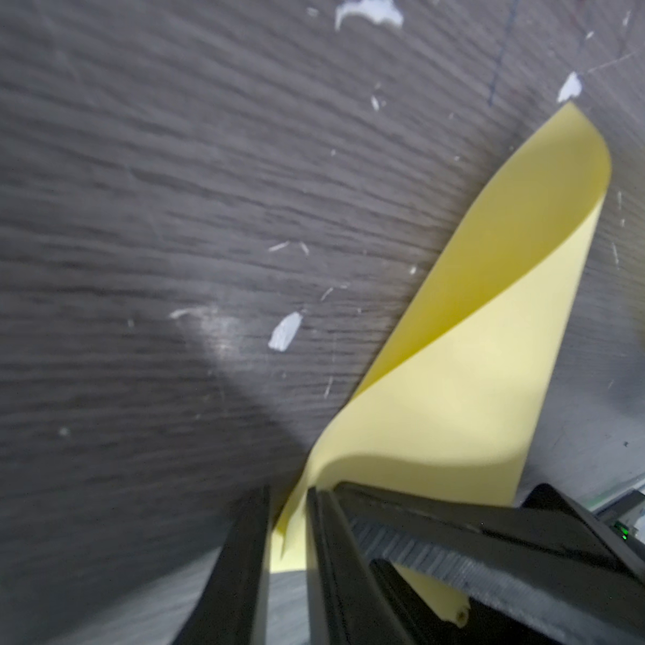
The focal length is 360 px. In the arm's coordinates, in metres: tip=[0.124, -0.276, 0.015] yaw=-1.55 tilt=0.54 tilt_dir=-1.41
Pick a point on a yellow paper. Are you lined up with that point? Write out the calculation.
Yellow paper: pixel (432, 431)
Where the gripper would land: (273, 508)
Gap right in the picture ≈ 0.042 m
Gap up in the picture ≈ 0.016 m
Picture right, in the arm's axes = (cos(yaw), sin(yaw)) = (cos(-1.55), sin(-1.55)) = (0.021, -1.000)
Picture up, in the arm's axes = (-sin(yaw), cos(yaw)) = (1.000, 0.021)
Move = gap right * picture right + gap up * picture up = 0.042 * (0.021, -1.000) + 0.016 * (1.000, 0.021) = (0.017, -0.042) m
Target = tip + move = (0.124, -0.276) + (0.017, -0.042) = (0.141, -0.318) m
Length of the move = sqrt(0.017^2 + (-0.042)^2) = 0.045 m
Lined up (within 0.02 m)? 0.045 >= 0.02, so no
